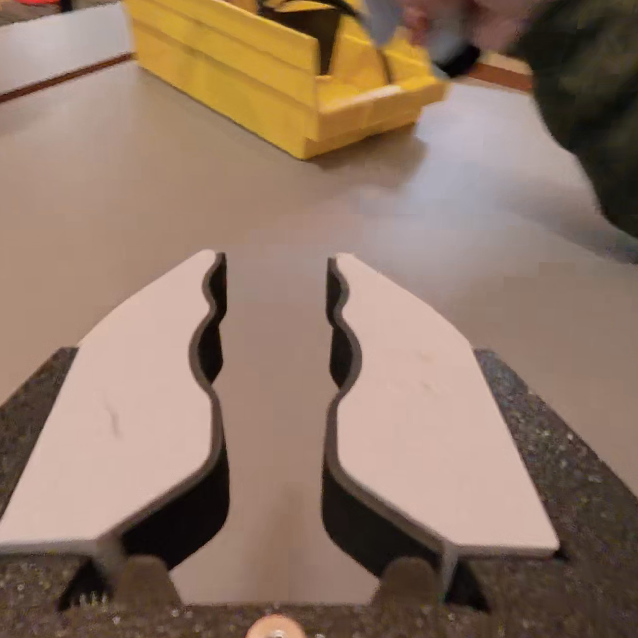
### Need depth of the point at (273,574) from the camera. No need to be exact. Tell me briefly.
The range from the camera to the point at (273,574) is 20 centimetres.

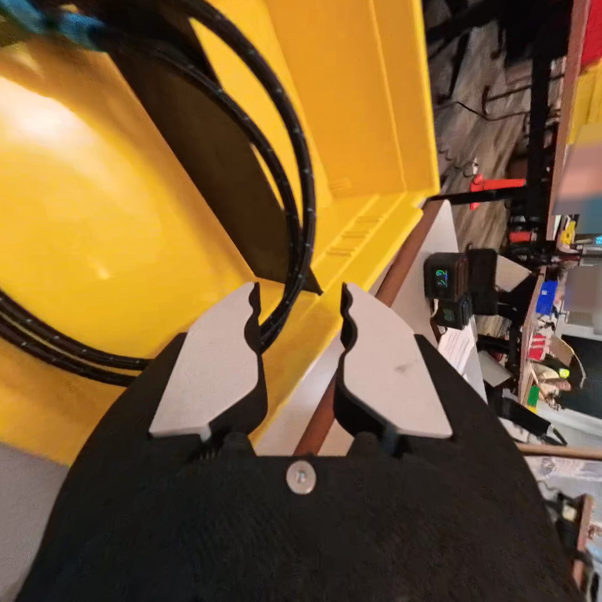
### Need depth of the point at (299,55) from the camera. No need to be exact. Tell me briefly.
The range from the camera to the point at (299,55) is 20 centimetres.

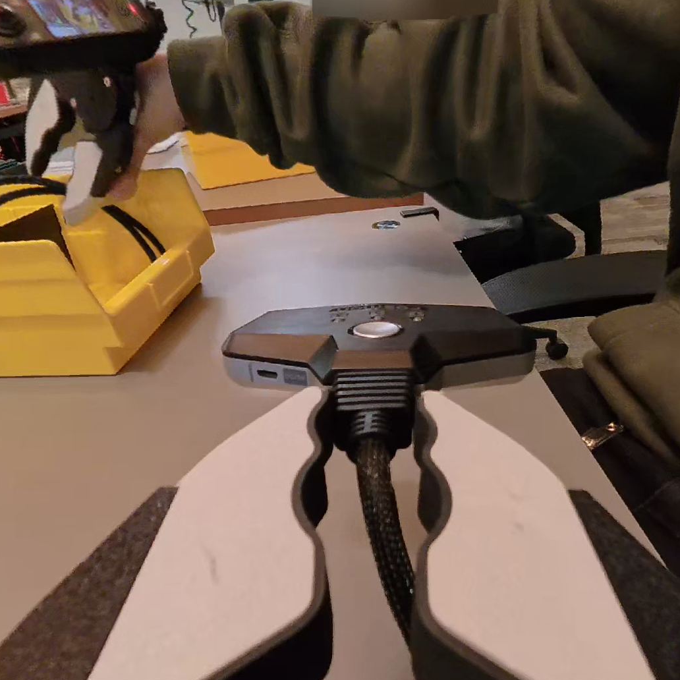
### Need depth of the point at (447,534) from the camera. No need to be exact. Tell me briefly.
The range from the camera to the point at (447,534) is 8 centimetres.

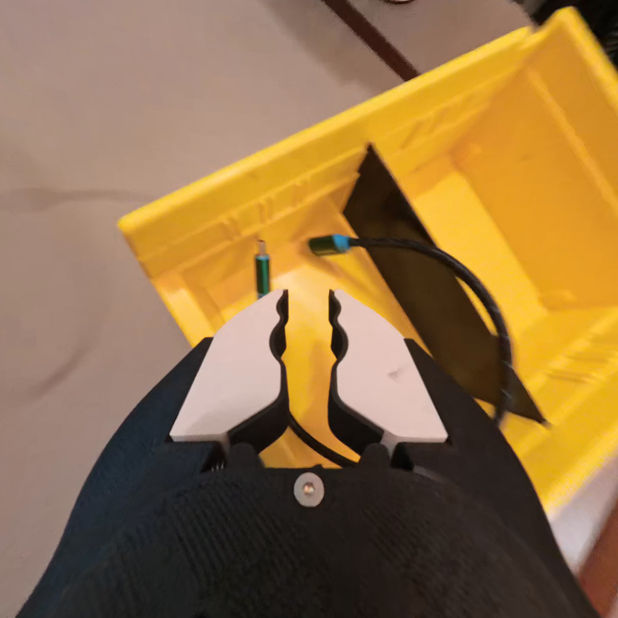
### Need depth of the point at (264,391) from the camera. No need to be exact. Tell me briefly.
The range from the camera to the point at (264,391) is 7 centimetres.

